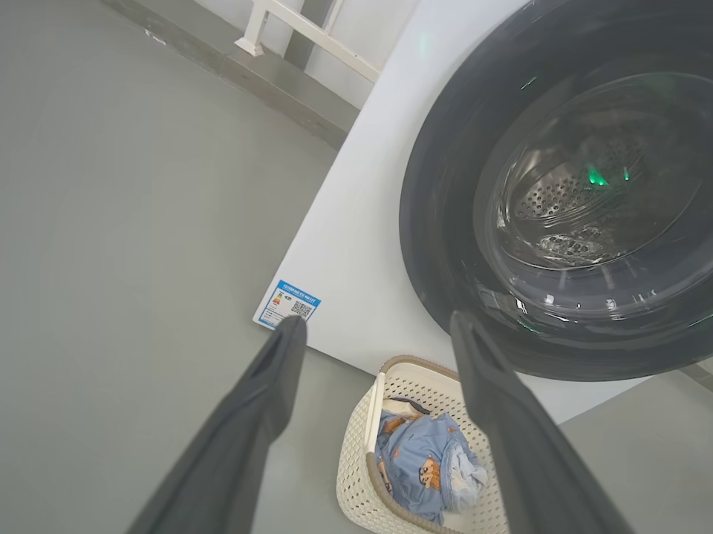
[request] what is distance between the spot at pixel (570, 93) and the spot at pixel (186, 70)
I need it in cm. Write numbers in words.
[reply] one hundred three centimetres
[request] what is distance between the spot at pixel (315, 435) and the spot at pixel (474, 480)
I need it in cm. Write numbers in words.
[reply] twenty-five centimetres
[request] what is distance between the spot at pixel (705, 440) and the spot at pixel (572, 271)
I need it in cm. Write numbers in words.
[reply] one hundred nineteen centimetres
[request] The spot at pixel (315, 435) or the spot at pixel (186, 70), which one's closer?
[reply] the spot at pixel (315, 435)
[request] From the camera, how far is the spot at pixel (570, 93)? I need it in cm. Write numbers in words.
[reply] thirty-one centimetres
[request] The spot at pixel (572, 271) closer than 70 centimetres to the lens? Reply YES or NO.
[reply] YES
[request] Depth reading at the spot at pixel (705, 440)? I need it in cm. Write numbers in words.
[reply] one hundred ten centimetres
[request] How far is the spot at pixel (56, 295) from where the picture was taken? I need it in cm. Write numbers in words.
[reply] fifty-one centimetres
